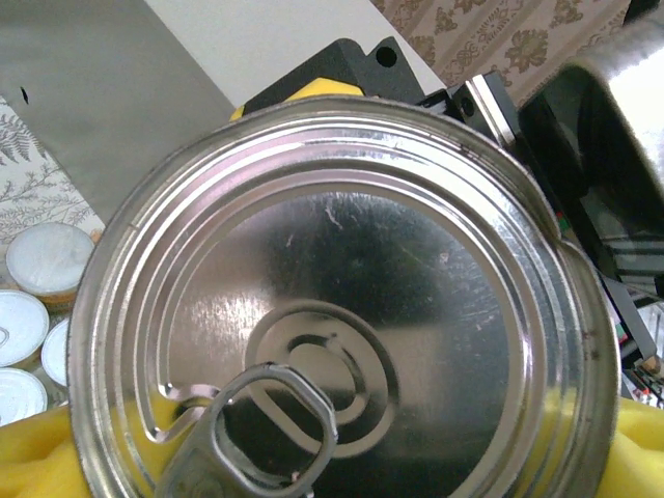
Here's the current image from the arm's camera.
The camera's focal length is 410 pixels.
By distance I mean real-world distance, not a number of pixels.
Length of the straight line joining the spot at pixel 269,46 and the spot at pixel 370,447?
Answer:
28.1 centimetres.
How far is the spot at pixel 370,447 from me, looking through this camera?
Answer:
6.6 centimetres.
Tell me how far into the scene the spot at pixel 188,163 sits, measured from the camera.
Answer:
6.7 centimetres.
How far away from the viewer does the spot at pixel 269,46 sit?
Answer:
28.0 centimetres.
